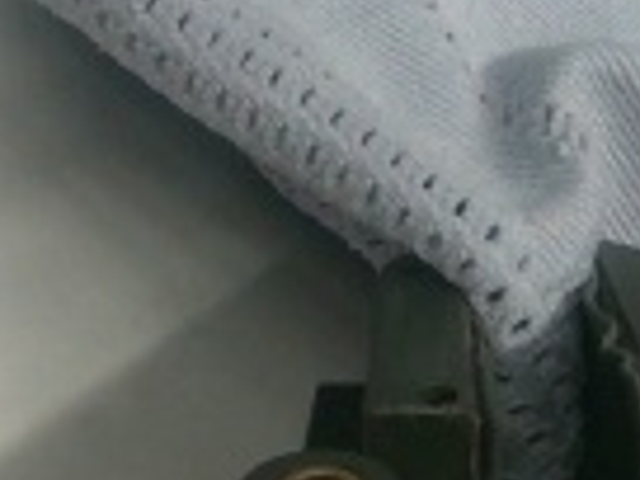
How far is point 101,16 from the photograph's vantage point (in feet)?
0.343

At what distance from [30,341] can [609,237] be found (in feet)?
0.230

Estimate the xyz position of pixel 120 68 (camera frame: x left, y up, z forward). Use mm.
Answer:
(26, 23, 141)

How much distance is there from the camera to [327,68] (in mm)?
104

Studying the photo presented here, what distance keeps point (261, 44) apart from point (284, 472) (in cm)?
4.7

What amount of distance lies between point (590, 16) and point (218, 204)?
6.5cm

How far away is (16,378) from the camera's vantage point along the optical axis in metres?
0.118

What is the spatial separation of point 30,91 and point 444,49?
0.055 metres

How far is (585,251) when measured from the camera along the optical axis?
10.8 cm

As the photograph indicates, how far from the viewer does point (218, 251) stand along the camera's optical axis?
13.3cm

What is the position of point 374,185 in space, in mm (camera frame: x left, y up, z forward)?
(-6, 5, 100)

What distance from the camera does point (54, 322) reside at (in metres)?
0.123

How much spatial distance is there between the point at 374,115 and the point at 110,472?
5.0cm

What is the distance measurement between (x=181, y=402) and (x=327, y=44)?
49 mm

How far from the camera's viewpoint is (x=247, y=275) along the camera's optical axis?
13.3cm

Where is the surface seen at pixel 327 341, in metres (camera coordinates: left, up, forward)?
(-0.001, -0.013, 0.132)

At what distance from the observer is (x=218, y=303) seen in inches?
5.12

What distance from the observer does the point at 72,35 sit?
0.463 feet
